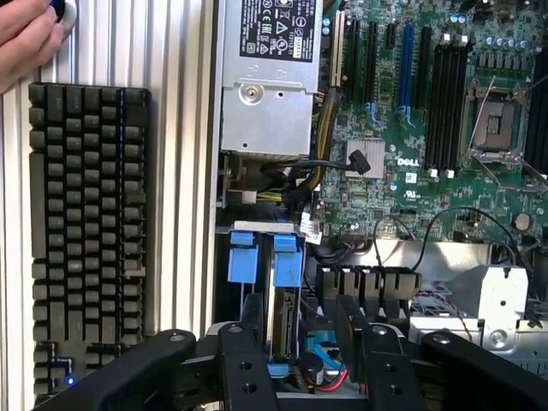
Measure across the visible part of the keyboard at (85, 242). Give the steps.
Actual span ≈ 12.1 cm
Endpoints: (32, 242), (145, 242)
Apparent span = 145 − 32 = 113 px
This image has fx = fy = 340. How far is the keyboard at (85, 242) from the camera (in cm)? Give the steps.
Depth = focal length × actual span / apparent span = 340 × 12.1 / 113 = 36.4 cm
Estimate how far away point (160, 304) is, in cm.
41.0
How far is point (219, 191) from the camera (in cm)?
26.6
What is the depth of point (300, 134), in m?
0.24
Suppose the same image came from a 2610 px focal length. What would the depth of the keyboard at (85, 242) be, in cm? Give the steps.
Depth = focal length × actual span / apparent span = 2610 × 12.1 / 113 = 279.5 cm
